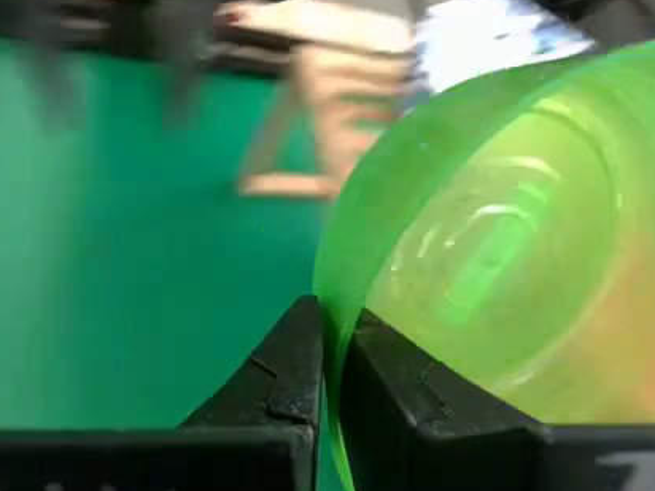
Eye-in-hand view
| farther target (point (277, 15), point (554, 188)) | point (277, 15) |
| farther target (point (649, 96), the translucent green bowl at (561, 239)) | translucent green bowl at (561, 239) |
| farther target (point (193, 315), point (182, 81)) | point (193, 315) |
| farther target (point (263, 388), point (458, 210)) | point (458, 210) |
